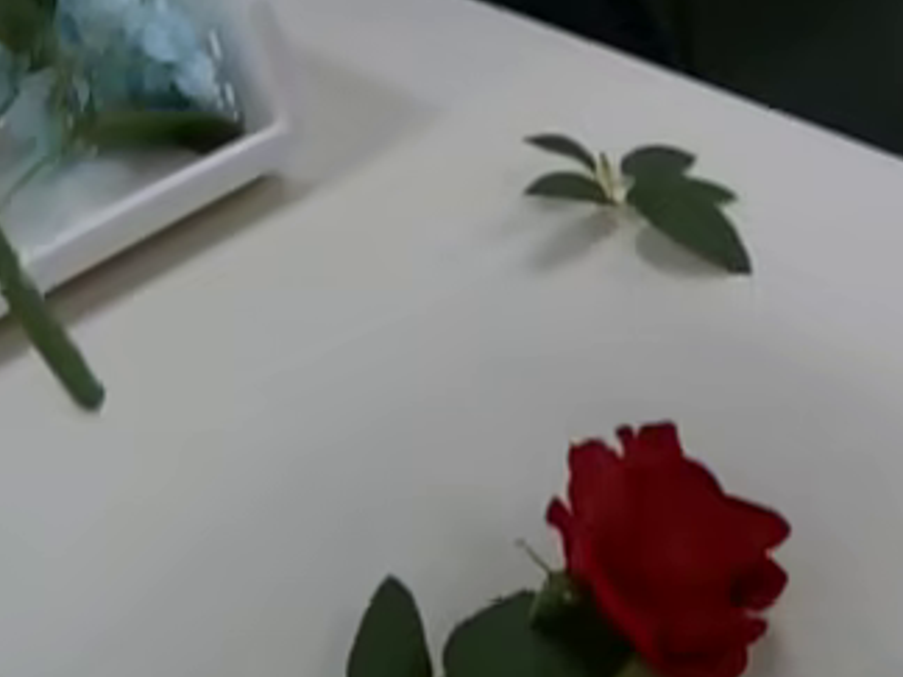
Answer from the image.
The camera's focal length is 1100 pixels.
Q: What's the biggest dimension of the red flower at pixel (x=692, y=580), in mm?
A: 82 mm
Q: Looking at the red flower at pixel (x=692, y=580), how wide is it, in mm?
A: 58 mm
